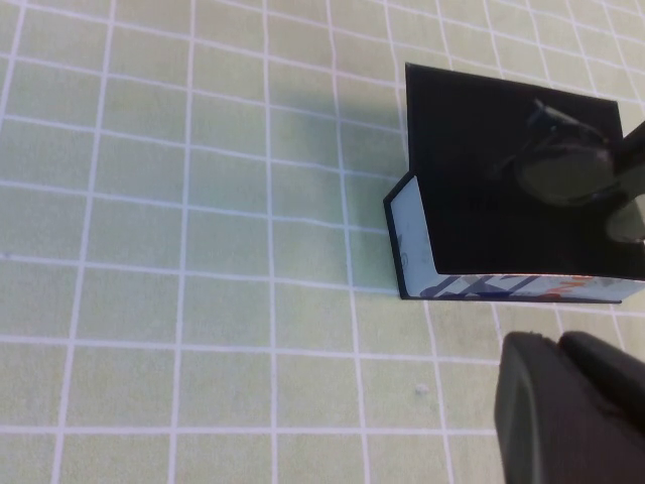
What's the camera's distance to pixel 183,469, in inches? 10.8 in
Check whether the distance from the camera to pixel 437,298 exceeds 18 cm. Yes
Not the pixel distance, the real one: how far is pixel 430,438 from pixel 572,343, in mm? 228 mm
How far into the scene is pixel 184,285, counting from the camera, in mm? 313 mm
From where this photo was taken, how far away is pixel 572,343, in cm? 10.6 cm
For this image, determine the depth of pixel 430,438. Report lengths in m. 0.319 m
